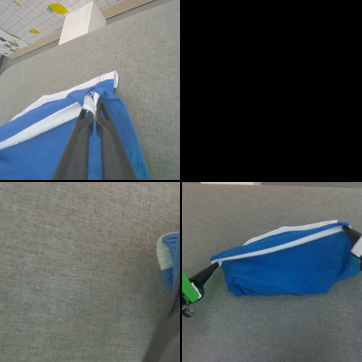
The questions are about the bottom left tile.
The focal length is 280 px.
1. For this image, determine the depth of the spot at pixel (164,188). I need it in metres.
~0.166 meters.
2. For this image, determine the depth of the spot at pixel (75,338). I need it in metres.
~0.138 meters.
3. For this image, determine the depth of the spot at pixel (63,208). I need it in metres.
~0.144 meters.
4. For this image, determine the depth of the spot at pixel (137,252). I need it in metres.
~0.153 meters.
